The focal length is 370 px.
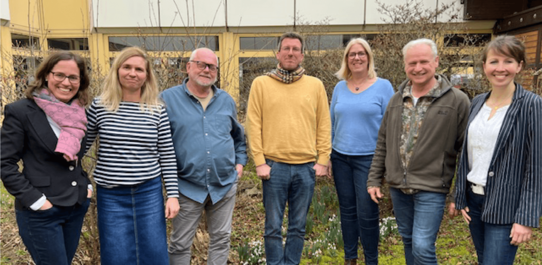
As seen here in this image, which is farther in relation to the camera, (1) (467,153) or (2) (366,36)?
(2) (366,36)

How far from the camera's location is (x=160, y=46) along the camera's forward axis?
4633 millimetres

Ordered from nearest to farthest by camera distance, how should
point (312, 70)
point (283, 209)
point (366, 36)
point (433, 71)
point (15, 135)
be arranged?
point (15, 135) → point (433, 71) → point (283, 209) → point (312, 70) → point (366, 36)

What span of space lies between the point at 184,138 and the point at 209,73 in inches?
20.3

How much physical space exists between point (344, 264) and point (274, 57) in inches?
248

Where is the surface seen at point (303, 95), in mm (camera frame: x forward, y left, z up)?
(3047, -273, 303)

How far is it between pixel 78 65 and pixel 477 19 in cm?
1604

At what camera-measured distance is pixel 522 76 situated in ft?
16.9

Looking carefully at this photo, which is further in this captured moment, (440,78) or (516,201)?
(440,78)

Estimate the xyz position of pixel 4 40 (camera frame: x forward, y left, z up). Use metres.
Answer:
(12.18, 8.80, 3.03)

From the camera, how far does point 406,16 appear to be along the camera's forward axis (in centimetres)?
615

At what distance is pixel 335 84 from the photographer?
6.28 meters

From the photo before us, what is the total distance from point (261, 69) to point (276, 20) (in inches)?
290

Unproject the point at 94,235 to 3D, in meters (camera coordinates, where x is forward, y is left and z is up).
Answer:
(3.39, 1.63, -0.95)

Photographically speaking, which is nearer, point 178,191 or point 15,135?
point 15,135

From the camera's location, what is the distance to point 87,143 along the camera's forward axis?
249cm

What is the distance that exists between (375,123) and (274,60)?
6199 mm

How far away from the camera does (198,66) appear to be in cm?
271

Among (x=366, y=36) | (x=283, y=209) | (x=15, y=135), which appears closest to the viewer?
(x=15, y=135)

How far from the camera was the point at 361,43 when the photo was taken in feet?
10.4

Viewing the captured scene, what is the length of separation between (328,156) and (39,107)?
216 centimetres

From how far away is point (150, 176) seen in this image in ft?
8.20

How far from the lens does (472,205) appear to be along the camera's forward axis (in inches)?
91.6
